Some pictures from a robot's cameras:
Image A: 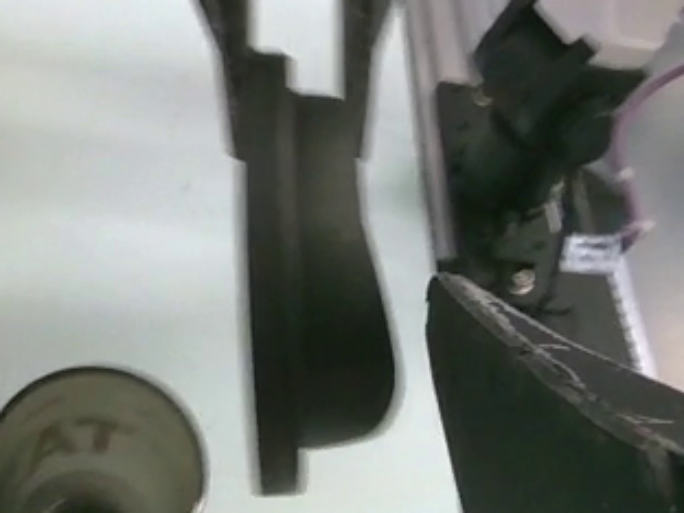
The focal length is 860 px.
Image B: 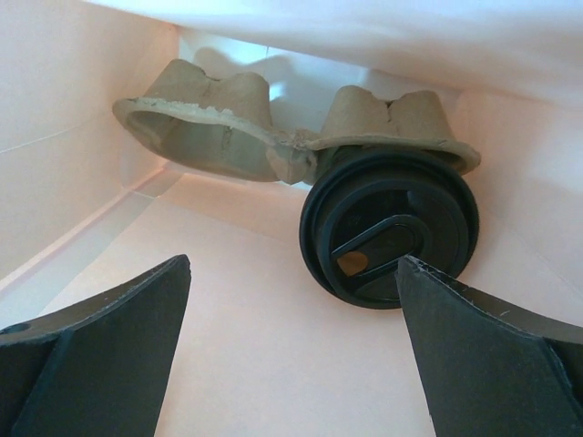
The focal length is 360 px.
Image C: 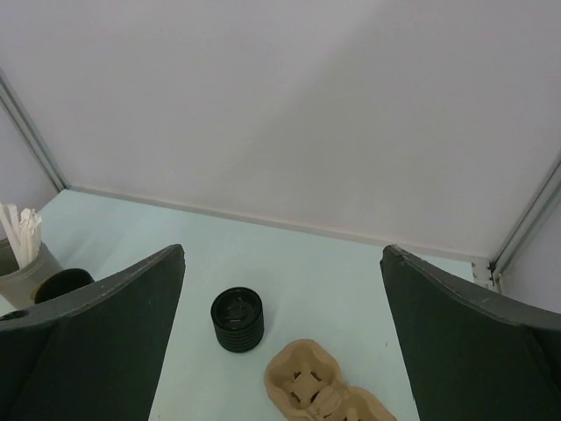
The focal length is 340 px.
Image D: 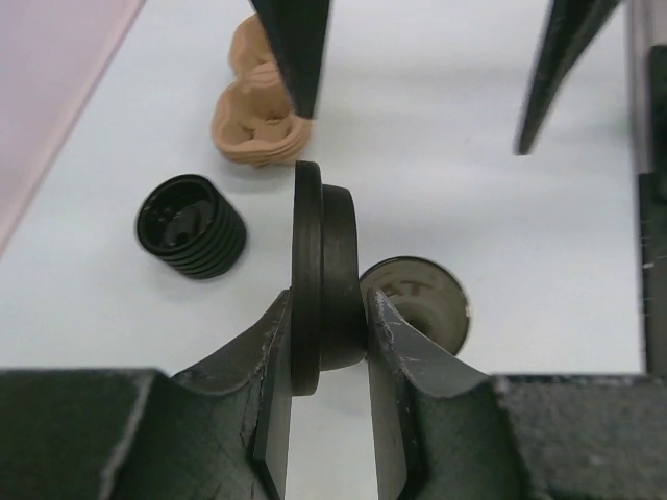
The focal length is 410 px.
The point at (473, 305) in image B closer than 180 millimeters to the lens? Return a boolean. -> true
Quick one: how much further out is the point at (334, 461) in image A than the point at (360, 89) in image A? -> Approximately 283 millimeters.
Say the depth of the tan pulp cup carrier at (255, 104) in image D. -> The depth is 473 millimeters.
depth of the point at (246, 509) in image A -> Its depth is about 436 millimeters.
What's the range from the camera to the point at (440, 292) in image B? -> It's about 105 millimeters away.
